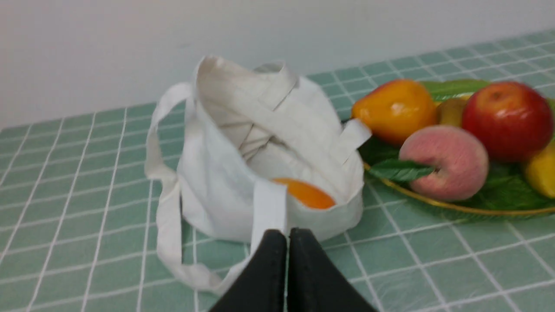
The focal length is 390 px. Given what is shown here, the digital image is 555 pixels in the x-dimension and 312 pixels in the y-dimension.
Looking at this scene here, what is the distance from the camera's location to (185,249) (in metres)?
0.364

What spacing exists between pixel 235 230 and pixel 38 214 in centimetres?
24.1

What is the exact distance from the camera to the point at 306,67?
634mm

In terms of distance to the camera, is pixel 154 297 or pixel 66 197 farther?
pixel 66 197

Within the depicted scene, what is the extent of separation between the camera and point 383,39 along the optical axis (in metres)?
0.632

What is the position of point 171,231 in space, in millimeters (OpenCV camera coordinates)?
(-103, 67, 373)

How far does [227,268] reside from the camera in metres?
0.343

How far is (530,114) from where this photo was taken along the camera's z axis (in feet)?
1.162

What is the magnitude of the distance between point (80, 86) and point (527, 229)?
0.579 meters

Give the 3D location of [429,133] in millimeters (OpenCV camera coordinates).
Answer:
(136, -25, 355)

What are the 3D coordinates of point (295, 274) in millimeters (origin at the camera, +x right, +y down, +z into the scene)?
(4, 28, 96)

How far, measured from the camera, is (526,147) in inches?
14.15

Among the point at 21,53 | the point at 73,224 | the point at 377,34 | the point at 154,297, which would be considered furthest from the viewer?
the point at 377,34

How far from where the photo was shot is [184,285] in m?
0.333

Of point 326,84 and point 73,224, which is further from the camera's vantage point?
point 326,84

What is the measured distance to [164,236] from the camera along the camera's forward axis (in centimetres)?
36.9

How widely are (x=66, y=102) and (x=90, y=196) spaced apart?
215mm

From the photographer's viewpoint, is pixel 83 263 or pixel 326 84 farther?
pixel 326 84

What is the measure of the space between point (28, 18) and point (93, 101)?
13.4 cm

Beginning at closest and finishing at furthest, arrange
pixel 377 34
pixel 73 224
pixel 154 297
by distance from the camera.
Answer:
pixel 154 297 → pixel 73 224 → pixel 377 34

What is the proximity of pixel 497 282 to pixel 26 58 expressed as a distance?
605mm

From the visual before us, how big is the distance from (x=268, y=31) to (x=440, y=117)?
28.4 cm

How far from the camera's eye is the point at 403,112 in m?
0.414
